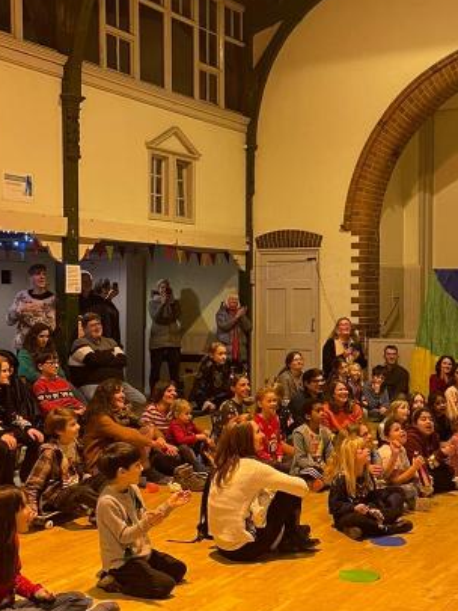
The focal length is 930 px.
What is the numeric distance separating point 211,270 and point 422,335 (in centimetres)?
383

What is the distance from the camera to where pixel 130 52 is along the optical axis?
12.4m

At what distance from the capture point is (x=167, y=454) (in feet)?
28.0

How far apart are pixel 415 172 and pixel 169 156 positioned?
15.7 ft

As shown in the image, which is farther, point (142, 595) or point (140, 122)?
point (140, 122)

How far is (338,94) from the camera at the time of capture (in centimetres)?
1395

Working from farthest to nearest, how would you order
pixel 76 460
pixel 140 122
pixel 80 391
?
1. pixel 140 122
2. pixel 80 391
3. pixel 76 460

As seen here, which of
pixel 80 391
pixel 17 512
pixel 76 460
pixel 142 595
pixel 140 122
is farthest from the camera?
pixel 140 122

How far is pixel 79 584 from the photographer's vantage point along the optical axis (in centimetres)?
568

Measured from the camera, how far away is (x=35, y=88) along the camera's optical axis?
10780mm

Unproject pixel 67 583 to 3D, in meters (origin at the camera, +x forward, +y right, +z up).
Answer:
(5.72, -0.97, -1.67)

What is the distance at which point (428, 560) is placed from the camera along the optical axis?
6024 millimetres

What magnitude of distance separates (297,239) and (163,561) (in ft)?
30.0

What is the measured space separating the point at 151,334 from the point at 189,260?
4.83ft

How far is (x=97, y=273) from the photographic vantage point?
15.2 m

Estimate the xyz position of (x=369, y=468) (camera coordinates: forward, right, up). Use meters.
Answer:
(7.18, 1.10, -1.27)

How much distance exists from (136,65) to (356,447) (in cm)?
726

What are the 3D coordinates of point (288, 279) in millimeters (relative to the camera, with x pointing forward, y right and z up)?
(14298, 918, 394)

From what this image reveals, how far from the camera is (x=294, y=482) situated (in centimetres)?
578

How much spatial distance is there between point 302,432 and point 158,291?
18.6 ft

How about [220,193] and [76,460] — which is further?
[220,193]

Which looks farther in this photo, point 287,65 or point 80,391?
point 287,65

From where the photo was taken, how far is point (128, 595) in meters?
5.42
